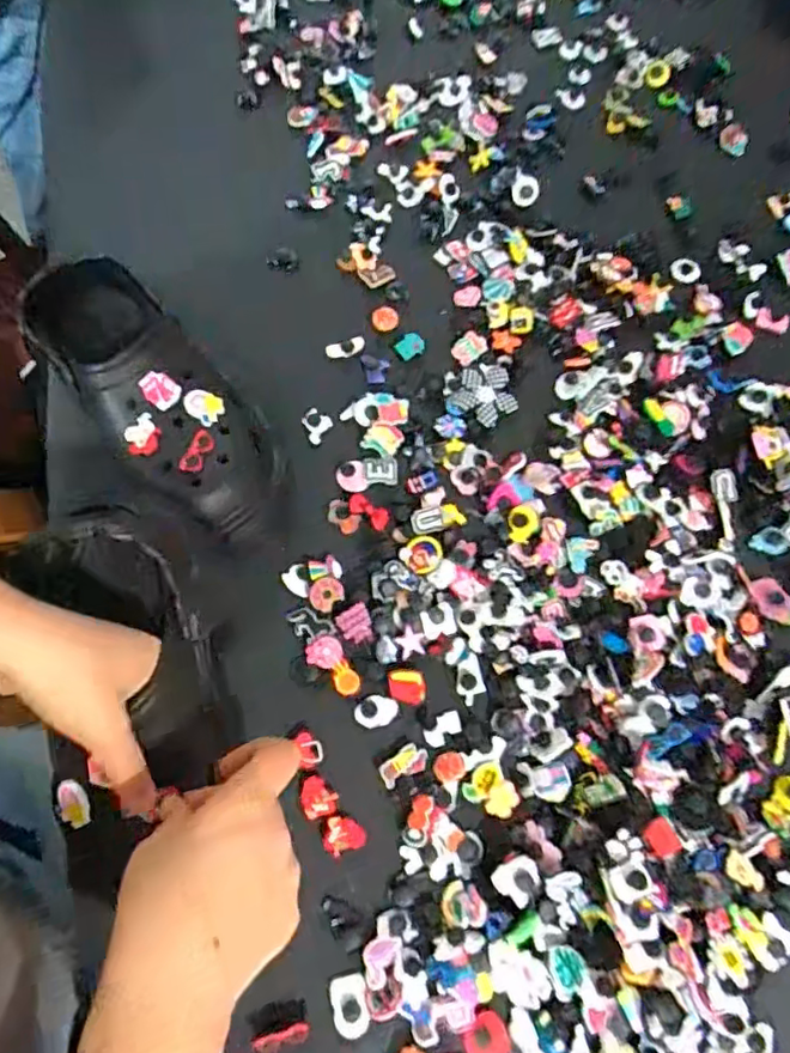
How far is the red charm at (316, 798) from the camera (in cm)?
45.3
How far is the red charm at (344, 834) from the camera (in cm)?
44.6
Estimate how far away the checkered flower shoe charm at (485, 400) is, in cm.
56.6
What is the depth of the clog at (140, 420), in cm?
50.4
